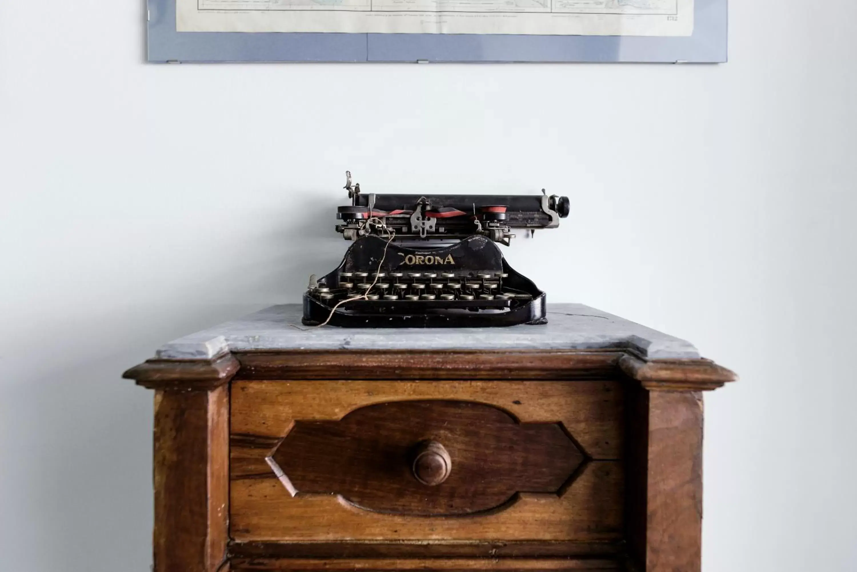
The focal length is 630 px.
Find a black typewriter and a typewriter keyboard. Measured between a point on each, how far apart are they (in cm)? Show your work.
Black typewriter: pixel (432, 262), depth: about 63.7 cm
Typewriter keyboard: pixel (419, 287), depth: about 60.9 cm
Gap across the image: about 2.8 cm
Depth gap = 63.7 - 60.9 = 2.8 cm
Distance = sqrt(gap across the image^2 + depth gap^2) = sqrt(2.8^2 + 2.8^2) = 4.0 cm
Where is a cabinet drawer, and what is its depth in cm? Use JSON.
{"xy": [425, 460], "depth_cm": 50.8}
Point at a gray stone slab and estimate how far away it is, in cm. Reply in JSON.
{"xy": [418, 338], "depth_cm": 54.0}
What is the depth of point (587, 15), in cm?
82.9
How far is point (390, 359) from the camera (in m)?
0.528
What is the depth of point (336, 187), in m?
0.842
